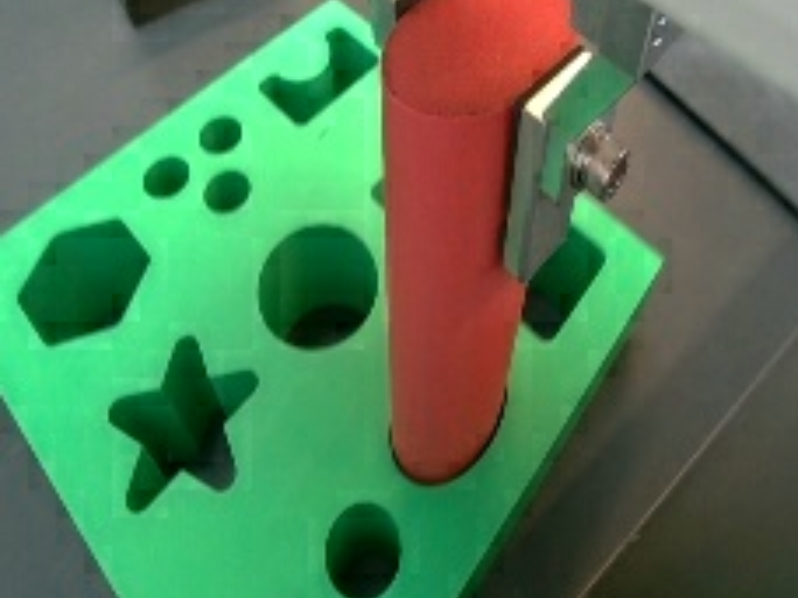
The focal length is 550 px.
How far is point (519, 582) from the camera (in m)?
0.24
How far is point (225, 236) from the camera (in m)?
0.25
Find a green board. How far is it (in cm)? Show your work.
Position in the image: (106, 424)
Endpoints: (52, 199), (496, 546)
Apparent size = √((496 - 52)² + (546 - 199)²) = 564 px
Actual size ≈ 23.4 cm
Depth = focal length · actual size / apparent size = 550 · 23.4 / 564 = 22.8 cm
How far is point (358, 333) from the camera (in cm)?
23.1
